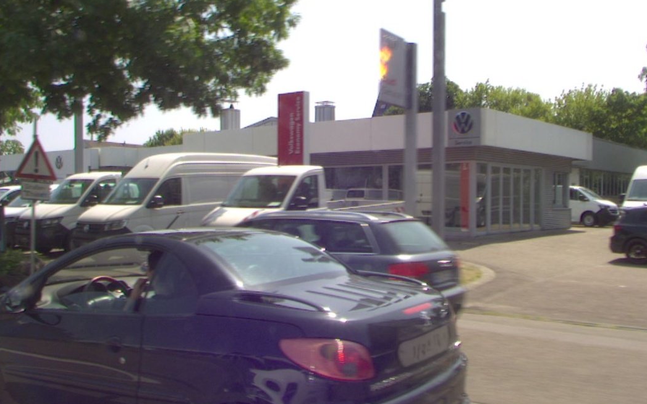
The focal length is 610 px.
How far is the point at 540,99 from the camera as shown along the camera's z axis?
6608 cm

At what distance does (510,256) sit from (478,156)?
4.82m

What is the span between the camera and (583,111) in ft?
203

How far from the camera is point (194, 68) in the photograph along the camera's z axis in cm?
929

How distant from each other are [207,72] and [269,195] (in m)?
5.44

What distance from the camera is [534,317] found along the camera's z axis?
896 cm

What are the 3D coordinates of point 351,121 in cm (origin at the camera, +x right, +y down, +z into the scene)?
(106, -288, 2250)

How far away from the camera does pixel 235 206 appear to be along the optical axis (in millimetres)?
13087

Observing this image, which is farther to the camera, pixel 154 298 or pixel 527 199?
pixel 527 199

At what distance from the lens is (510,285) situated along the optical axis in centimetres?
1190

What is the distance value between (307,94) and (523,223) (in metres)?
10.6

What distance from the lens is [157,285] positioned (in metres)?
3.72

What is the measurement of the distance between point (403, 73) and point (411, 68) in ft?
1.18

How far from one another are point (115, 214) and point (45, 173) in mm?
4137

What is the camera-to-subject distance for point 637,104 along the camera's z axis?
5961cm

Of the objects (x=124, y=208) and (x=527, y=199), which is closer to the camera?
(x=124, y=208)

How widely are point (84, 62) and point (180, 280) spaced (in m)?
6.75

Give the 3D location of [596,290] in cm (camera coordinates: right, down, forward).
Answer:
(503, 158, 1120)

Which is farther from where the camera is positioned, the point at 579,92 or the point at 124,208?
the point at 579,92

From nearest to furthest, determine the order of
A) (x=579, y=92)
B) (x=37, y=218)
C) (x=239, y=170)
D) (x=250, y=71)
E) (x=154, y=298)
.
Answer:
(x=154, y=298)
(x=250, y=71)
(x=37, y=218)
(x=239, y=170)
(x=579, y=92)

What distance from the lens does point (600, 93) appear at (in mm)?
61965

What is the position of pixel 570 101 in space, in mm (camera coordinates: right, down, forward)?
(25177, -9865, 61771)

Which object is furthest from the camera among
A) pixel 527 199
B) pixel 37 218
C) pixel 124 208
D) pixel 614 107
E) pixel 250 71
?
pixel 614 107
